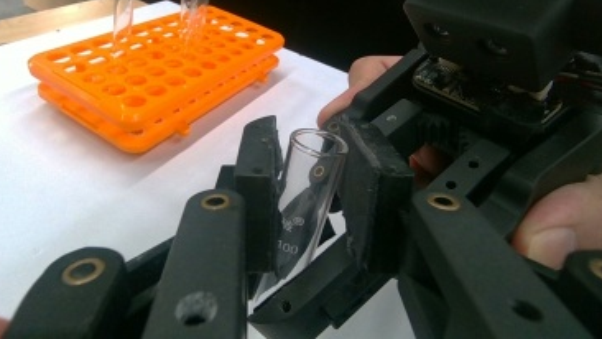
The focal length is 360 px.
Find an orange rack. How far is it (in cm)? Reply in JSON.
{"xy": [137, 92], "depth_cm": 28.2}
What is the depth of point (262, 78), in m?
0.411
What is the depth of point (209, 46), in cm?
37.1
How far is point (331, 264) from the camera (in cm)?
10.1
